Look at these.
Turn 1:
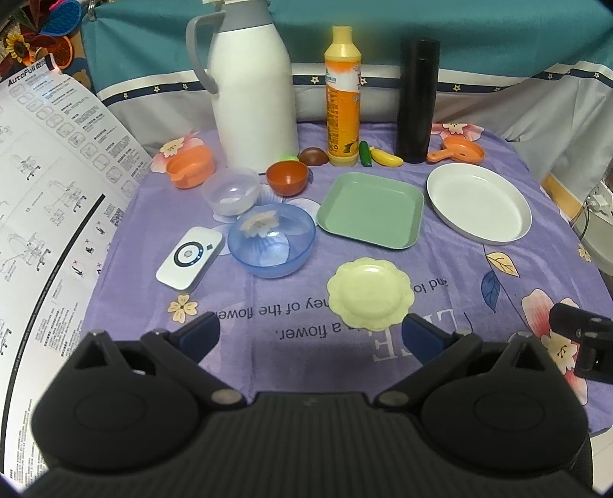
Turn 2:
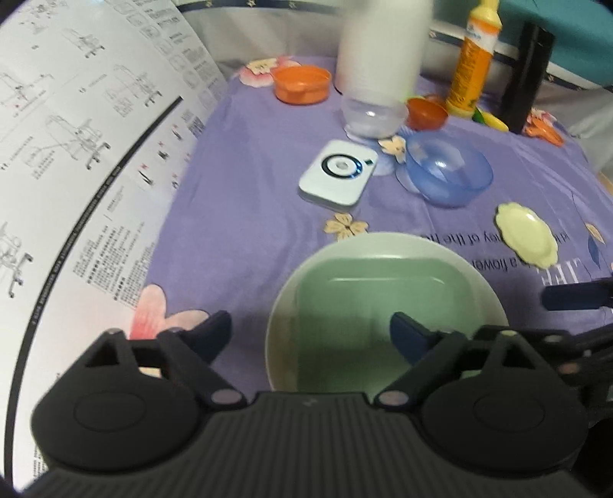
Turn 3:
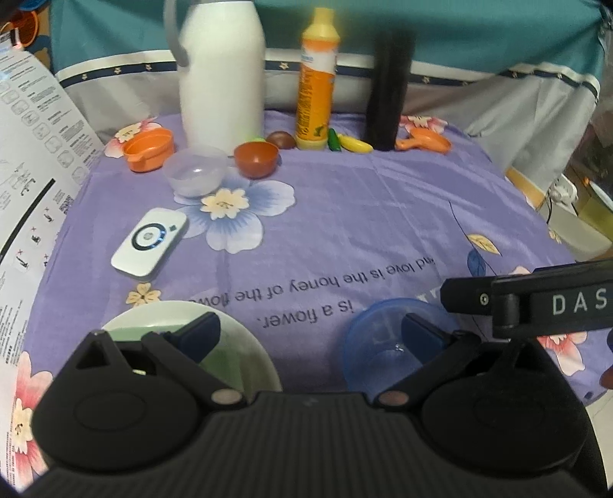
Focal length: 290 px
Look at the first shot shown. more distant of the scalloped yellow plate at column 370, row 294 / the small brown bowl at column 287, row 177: small brown bowl
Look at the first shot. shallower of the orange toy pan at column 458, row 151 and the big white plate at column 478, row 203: big white plate
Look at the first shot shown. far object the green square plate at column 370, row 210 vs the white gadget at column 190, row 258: green square plate
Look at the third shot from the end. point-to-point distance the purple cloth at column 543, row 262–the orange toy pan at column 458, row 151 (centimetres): 28.8
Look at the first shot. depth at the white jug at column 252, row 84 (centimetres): 37.1
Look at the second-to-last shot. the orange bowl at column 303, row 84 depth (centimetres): 36.8
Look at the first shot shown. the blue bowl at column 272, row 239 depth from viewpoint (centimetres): 38.0
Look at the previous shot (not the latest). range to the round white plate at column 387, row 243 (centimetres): 23.1
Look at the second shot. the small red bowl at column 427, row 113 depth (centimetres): 37.3
